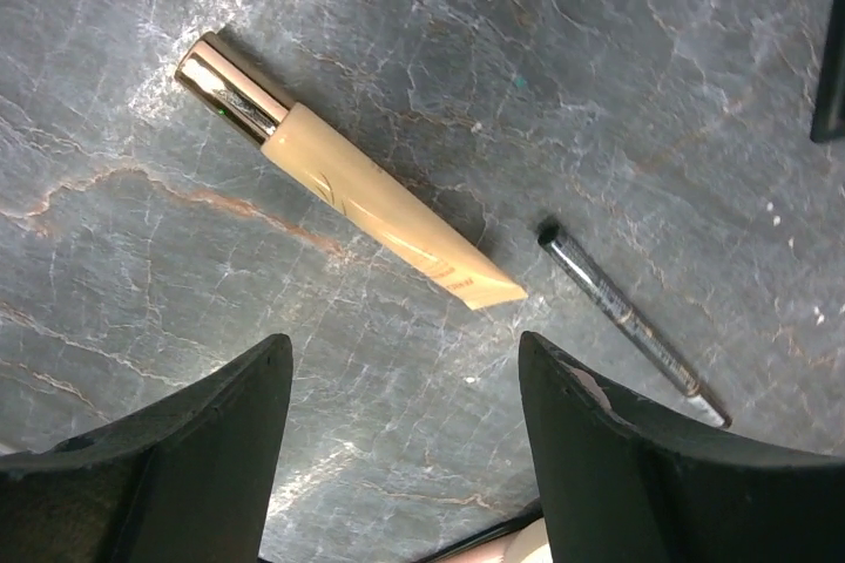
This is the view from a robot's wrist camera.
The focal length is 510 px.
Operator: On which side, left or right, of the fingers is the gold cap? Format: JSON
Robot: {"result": "left"}
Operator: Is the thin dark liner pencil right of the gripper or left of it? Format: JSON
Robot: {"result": "right"}
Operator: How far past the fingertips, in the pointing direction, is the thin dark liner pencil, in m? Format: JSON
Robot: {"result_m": 0.03}
